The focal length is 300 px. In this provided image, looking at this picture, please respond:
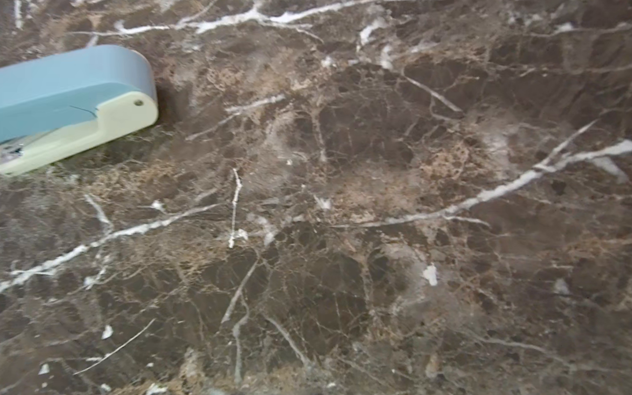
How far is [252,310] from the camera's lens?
7.39 inches

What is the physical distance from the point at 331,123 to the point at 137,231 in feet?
0.528

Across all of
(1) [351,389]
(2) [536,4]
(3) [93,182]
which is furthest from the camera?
(2) [536,4]

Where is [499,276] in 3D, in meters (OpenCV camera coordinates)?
(0.105, 0.044, 0.191)

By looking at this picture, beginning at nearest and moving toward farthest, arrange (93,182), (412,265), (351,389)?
(351,389) → (412,265) → (93,182)

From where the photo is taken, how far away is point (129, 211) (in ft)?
0.693

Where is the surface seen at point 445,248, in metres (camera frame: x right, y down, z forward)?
(0.077, 0.030, 0.196)

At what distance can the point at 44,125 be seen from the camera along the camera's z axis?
0.195m

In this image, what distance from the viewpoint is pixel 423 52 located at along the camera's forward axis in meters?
0.240

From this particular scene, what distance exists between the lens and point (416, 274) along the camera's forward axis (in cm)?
19.2

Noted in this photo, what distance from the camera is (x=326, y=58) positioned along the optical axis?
0.243 metres

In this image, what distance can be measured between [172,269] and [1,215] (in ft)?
0.545

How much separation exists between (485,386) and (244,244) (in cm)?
15.8

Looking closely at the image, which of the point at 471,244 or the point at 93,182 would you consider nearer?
the point at 471,244

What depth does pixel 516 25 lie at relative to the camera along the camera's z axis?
242mm

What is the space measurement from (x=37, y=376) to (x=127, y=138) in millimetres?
176

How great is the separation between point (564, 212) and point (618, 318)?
0.058 meters

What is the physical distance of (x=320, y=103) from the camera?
23.1 centimetres

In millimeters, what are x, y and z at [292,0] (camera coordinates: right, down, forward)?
(-22, -153, 262)

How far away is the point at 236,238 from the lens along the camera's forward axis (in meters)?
0.203

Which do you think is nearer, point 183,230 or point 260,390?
point 260,390

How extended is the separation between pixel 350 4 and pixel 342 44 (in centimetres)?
3.6

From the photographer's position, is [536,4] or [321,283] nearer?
[321,283]
